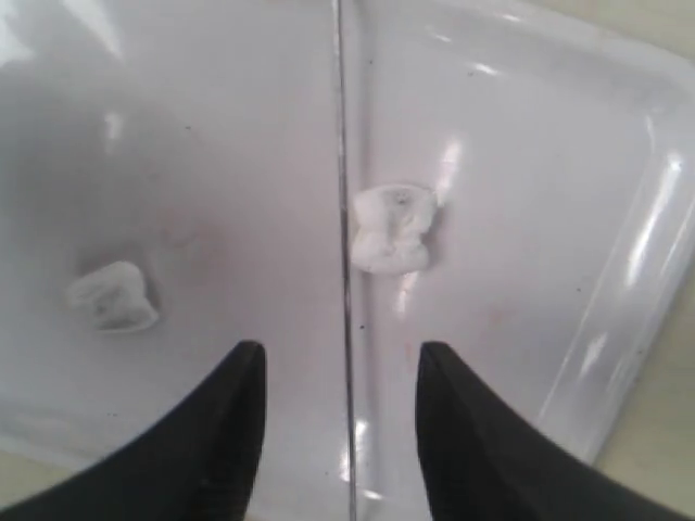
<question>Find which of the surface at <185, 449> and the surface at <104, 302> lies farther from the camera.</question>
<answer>surface at <104, 302></answer>
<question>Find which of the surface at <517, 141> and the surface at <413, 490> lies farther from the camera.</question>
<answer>surface at <413, 490></answer>
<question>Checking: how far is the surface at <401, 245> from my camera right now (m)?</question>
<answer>0.177</answer>
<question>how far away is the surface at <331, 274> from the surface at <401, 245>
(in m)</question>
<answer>0.028</answer>
